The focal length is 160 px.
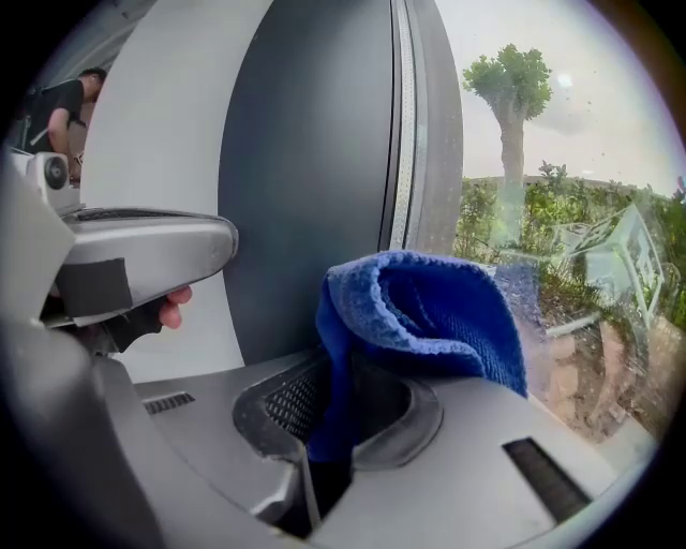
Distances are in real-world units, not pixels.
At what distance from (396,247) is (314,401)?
12.2 cm

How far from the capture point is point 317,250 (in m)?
0.112

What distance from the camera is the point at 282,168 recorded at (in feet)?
0.291

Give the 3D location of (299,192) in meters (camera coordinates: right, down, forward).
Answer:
(-0.029, -0.049, 0.096)

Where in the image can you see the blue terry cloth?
(412, 312)

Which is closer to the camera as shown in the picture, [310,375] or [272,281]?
[310,375]

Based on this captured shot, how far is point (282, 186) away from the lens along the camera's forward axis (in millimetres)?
93

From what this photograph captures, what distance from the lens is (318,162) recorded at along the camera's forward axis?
0.298 feet

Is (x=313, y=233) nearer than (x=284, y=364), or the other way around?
(x=284, y=364)

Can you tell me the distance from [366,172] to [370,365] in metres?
0.119

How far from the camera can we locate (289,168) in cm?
9.0

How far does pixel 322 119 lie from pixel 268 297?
5.18 inches

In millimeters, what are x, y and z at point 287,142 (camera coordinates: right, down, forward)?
(-36, -80, 83)

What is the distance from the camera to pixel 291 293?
0.389 feet

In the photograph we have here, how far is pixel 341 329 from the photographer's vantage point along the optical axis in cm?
9.6

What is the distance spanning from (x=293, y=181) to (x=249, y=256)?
0.195 feet

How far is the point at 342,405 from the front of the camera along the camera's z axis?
3.77 inches
